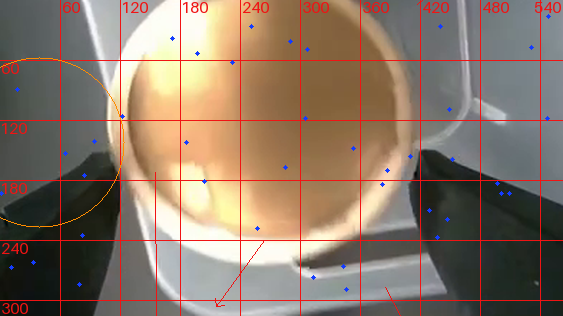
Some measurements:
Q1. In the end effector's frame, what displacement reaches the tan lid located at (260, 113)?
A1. Left: 0.3 centimeters / up: 2.0 centimeters / back: 1.1 centimeters.

